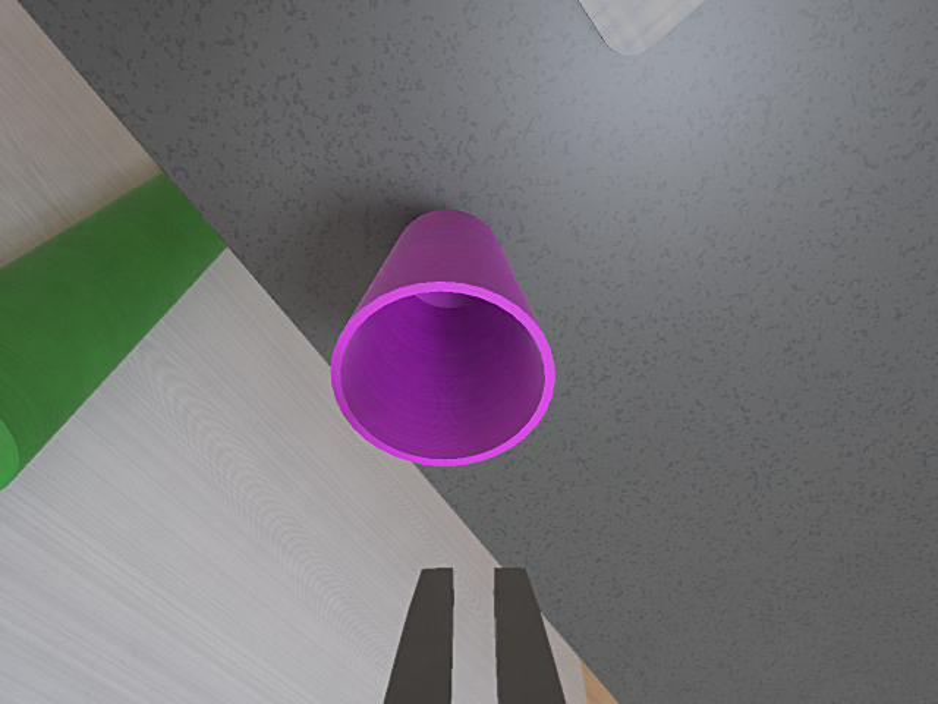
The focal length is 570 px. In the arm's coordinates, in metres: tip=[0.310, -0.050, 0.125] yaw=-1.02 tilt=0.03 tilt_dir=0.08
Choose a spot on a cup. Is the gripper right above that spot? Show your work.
Cup: at (443, 349)
Going straight down, the gripper lands at: (466, 269)
Offset right in the picture ≈ -0.011 m
Offset up in the picture ≈ -0.023 m
Picture right, in the arm's axes = (cos(yaw), sin(yaw)) = (cos(-1.02), sin(-1.02)) = (0.523, -0.852)
Picture up, in the arm's axes = (-sin(yaw), cos(yaw)) = (0.852, 0.523)
Move = offset right × picture right + offset up × picture up = -0.011 × (0.523, -0.852) + (-0.023) × (0.852, 0.523) = (-0.025, -0.003) m
Goal = tip + move = (0.310, -0.050) + (-0.025, -0.003) = (0.285, -0.053) m
Length of the move = √((-0.025)² + (-0.003)²) = 0.025 m
Lined up (within 0.02 m)? 0.025 ≥ 0.02, so no
